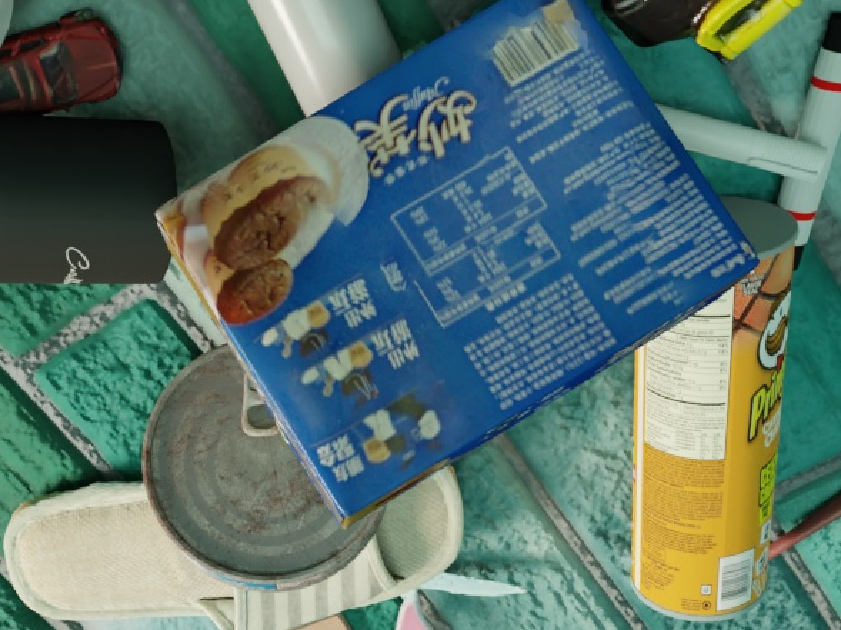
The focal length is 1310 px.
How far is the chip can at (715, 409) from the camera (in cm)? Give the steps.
Edge pixels: (726, 197), (686, 618)
True span parallel to the image plane ~ 22.0 cm
Apparent span = sqrt((726 - 686)**2 + (618 - 197)**2) = 423 px
Depth = focal length * true span / apparent span = 1310 * 22.0 / 423 = 68.1 cm
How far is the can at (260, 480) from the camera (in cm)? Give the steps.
Edge pixels: (160, 394), (332, 575)
True span parallel to the image plane ~ 13.2 cm
Apparent span = sqrt((332 - 160)**2 + (575 - 394)**2) = 250 px
Depth = focal length * true span / apparent span = 1310 * 13.2 / 250 = 69.2 cm
